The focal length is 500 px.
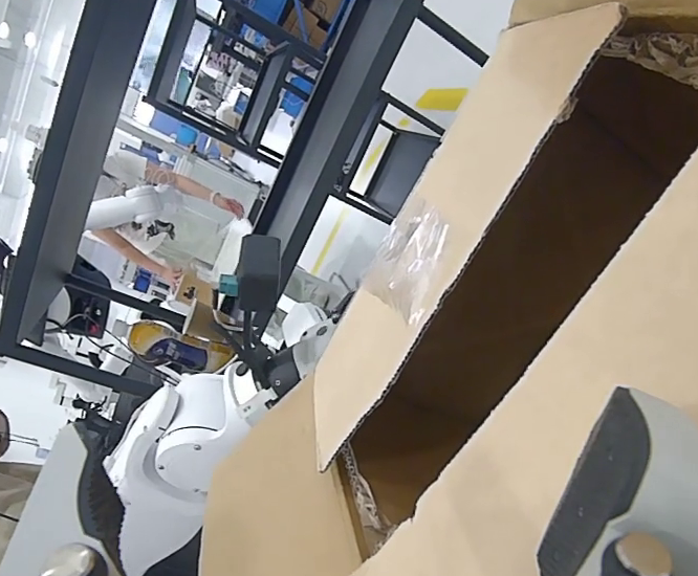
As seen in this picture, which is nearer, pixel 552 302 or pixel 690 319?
pixel 690 319

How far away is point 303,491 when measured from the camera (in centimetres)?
26.1

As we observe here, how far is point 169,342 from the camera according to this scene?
0.941 meters

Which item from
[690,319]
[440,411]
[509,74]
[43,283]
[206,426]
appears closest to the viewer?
[690,319]

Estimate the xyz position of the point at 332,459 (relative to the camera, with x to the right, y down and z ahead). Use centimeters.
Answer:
(-1.1, 9.3, 25.6)

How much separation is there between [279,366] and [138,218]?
4.184ft

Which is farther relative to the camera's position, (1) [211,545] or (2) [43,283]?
(2) [43,283]

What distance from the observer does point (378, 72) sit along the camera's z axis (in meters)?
0.758

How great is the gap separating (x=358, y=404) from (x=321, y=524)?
0.062m

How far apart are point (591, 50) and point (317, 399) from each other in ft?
0.731

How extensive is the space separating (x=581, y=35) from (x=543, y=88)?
24mm

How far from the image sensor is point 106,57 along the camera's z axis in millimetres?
729

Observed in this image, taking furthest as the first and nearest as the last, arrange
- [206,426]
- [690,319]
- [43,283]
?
[43,283] → [206,426] → [690,319]

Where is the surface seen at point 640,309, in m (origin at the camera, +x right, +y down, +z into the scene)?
(0.080, 0.007, 0.137)

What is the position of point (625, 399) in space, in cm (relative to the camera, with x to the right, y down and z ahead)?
(5.2, 2.2, 9.2)

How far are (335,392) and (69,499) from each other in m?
0.199

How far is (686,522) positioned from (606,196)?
261mm

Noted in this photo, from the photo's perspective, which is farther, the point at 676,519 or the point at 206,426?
the point at 206,426

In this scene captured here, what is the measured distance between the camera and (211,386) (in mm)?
475

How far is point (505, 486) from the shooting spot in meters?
0.152

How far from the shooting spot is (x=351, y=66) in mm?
882

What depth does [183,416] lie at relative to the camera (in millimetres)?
457

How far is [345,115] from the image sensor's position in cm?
78.9
